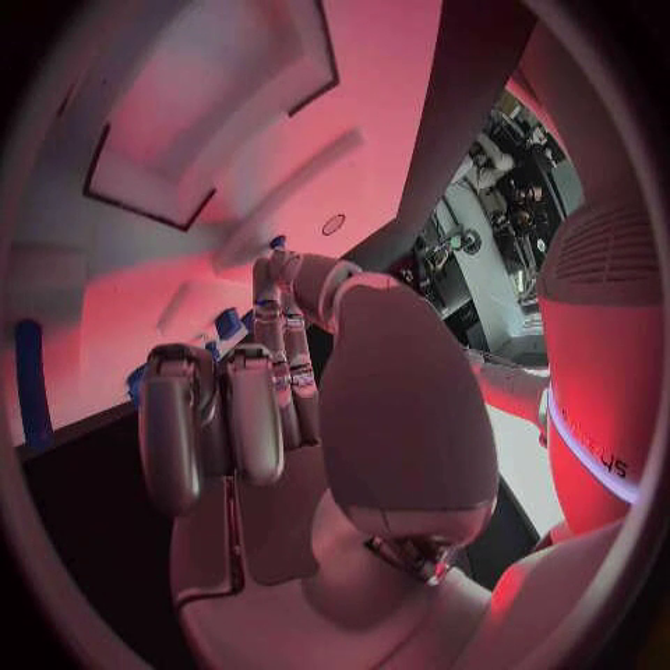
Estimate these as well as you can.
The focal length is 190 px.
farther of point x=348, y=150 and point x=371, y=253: Point x=371, y=253.
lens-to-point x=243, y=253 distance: 11.2cm.
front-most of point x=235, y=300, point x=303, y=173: Point x=303, y=173.
